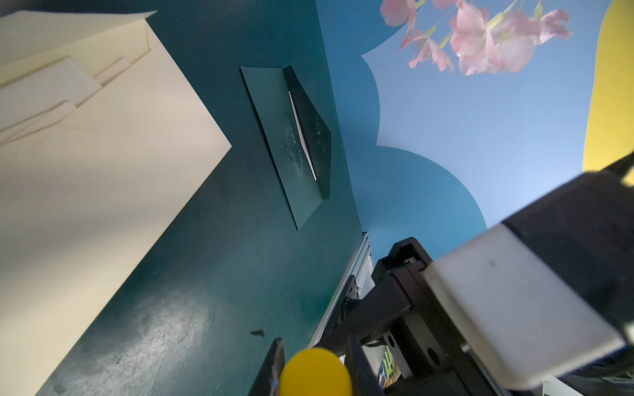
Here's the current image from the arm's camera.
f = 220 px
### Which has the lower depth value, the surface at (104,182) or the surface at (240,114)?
The surface at (104,182).

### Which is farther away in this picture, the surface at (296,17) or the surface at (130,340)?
The surface at (296,17).

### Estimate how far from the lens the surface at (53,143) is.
0.125 meters.

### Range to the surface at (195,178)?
0.202 meters.

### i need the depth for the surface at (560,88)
0.422 meters.

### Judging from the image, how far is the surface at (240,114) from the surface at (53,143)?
0.165 meters.

